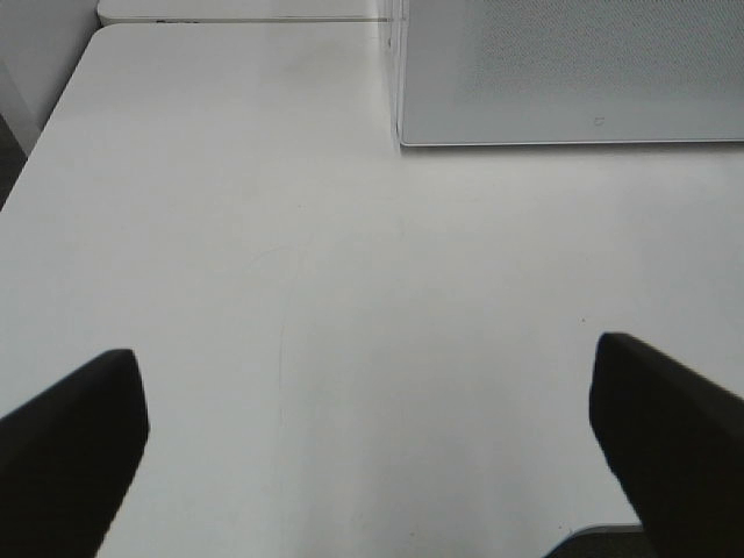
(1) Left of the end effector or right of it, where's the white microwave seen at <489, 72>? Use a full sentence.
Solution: Relative to my fingers, the white microwave seen at <489, 72> is on my right.
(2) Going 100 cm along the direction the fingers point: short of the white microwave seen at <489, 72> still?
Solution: No.
